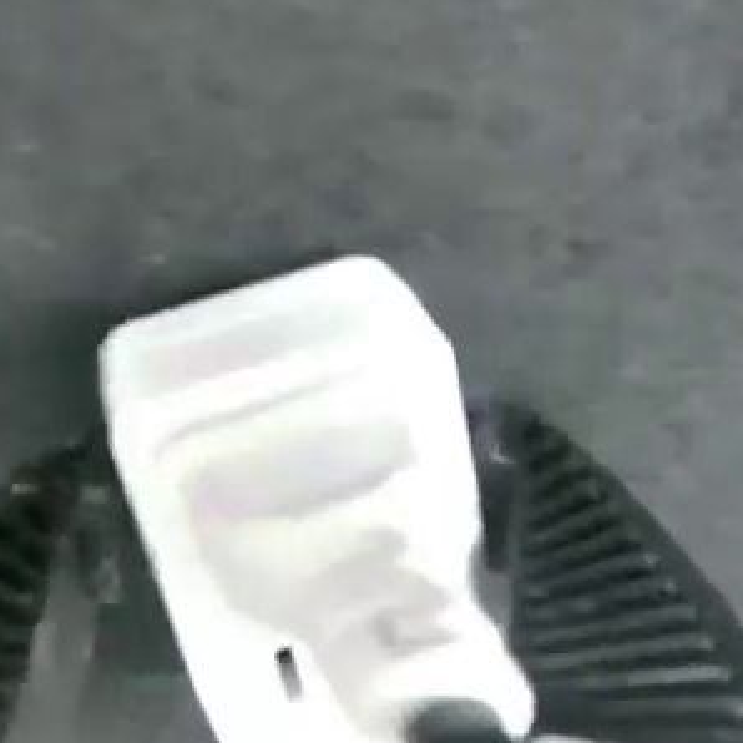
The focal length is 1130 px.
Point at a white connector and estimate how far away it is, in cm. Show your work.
Pixel: (285, 415)
Opposite edges: (160, 587), (476, 495)
Apparent size = √((476 - 160)² + (587 - 495)²) = 329 px
Actual size ≈ 3.1 cm
Depth = focal length × actual size / apparent size = 1130 × 3.1 / 329 = 10.6 cm
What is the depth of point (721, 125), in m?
0.106
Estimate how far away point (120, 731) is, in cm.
13.7
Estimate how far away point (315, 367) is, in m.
0.101
